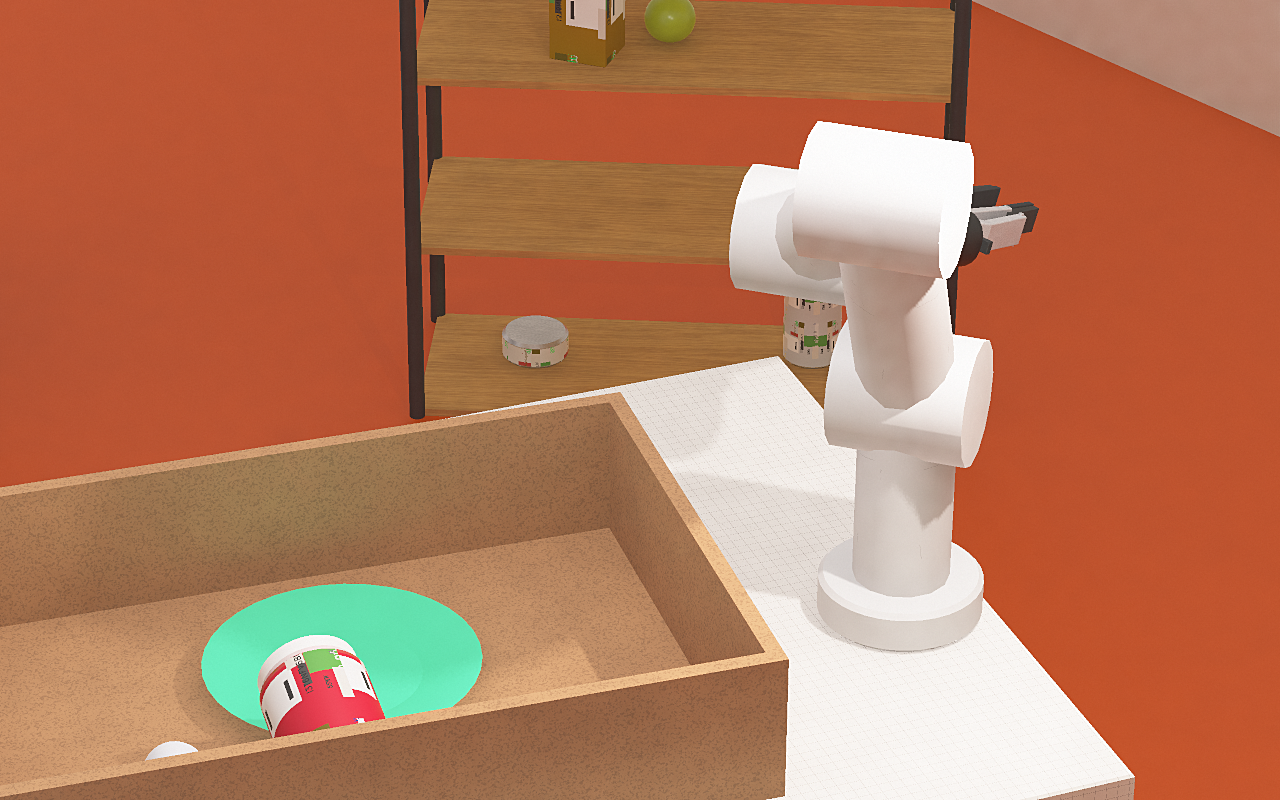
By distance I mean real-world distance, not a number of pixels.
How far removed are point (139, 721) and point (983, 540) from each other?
1980mm

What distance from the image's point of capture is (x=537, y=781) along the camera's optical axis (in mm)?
2884

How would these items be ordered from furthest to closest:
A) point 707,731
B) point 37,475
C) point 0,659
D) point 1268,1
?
1. point 1268,1
2. point 37,475
3. point 0,659
4. point 707,731

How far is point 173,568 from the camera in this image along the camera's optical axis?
124.62 inches

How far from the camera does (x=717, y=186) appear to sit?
5.124 meters

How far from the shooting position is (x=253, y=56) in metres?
6.004

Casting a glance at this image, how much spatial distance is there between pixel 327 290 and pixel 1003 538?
1045 millimetres

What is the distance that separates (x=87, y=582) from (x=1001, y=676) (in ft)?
2.326

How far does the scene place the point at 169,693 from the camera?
3.066 m

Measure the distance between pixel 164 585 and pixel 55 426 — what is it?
193.5cm

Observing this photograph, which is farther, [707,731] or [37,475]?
[37,475]

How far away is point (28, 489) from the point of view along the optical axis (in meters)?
3.095

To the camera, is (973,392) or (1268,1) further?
(1268,1)

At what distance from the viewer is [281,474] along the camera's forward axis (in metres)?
3.154

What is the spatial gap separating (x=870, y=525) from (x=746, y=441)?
31.0cm

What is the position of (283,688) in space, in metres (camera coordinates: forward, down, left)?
(2.922, 0.208, 0.256)

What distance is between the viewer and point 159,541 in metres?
3.149

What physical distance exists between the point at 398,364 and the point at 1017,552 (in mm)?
879

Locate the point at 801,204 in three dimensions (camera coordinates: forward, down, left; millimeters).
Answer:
(2857, -138, -114)

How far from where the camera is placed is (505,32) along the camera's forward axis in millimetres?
4975

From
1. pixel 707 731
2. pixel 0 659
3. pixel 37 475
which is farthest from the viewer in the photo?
pixel 37 475

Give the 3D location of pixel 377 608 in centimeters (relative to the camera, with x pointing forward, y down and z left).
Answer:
(314.8, 16.2, 20.3)
